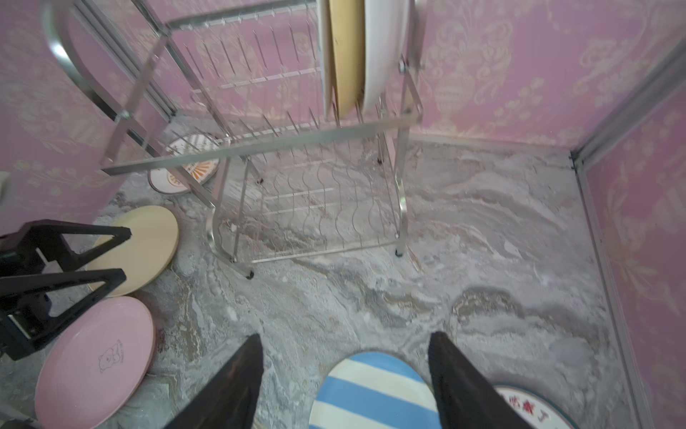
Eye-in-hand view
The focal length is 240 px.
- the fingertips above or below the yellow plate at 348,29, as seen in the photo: below
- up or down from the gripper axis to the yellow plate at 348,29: up
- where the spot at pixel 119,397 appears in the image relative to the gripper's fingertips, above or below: below
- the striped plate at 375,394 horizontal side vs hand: right
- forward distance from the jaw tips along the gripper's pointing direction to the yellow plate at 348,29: 14.6 centimetres
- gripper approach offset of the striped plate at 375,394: 16.1 centimetres
